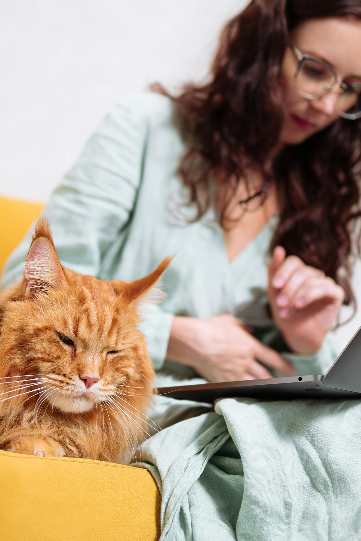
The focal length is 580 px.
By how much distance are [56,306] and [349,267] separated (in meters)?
1.11

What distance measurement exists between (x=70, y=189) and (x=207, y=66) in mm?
900

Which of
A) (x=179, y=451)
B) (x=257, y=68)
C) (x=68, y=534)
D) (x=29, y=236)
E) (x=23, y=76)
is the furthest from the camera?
(x=23, y=76)

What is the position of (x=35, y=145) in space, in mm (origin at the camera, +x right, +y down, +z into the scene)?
(-529, -459, 2105)

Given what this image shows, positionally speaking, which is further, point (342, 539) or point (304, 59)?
point (304, 59)

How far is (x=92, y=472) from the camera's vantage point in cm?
74

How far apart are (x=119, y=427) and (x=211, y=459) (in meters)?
0.14

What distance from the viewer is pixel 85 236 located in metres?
1.24

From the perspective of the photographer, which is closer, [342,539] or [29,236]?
[342,539]

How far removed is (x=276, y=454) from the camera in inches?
31.2

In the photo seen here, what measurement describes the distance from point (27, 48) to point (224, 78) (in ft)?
3.03

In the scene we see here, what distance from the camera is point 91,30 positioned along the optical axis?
203 centimetres

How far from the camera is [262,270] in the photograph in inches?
57.8

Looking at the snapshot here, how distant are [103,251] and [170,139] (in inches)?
12.7

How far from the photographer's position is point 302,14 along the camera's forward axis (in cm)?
137

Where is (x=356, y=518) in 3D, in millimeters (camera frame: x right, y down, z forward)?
(209, 293, 722)

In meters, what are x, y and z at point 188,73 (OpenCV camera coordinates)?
(0.03, -0.69, 1.97)

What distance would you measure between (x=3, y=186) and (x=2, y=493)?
5.34 feet

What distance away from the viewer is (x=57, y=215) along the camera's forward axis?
1247 millimetres

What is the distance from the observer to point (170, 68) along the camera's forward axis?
2.00 m

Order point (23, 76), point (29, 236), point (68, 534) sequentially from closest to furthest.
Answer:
point (68, 534) → point (29, 236) → point (23, 76)

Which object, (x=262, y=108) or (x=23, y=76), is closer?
(x=262, y=108)

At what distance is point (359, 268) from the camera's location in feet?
6.66
